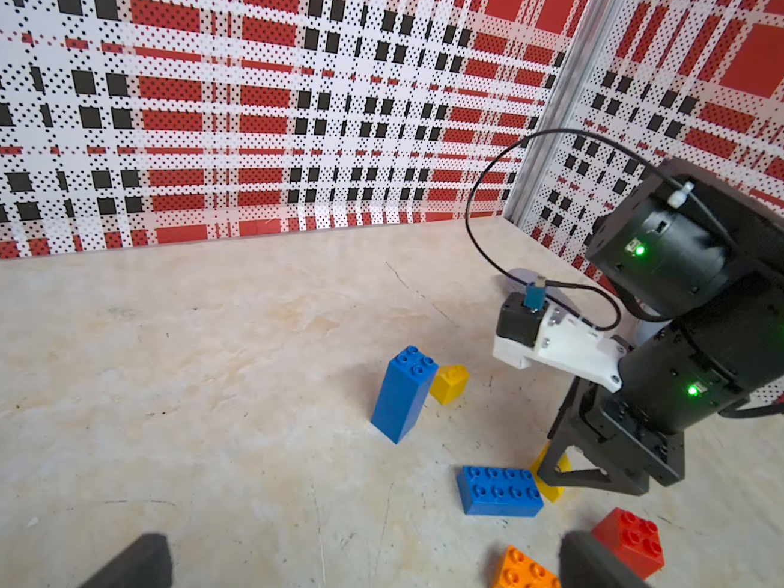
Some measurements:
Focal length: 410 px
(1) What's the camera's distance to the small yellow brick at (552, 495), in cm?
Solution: Somewhere near 35.5 cm.
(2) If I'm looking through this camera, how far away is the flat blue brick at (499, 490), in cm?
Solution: I'd estimate 33.2 cm.
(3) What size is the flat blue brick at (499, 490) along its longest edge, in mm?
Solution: It's about 68 mm long.
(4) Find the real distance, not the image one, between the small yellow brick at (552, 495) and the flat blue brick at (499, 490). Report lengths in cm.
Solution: Best guess: 6.1 cm.
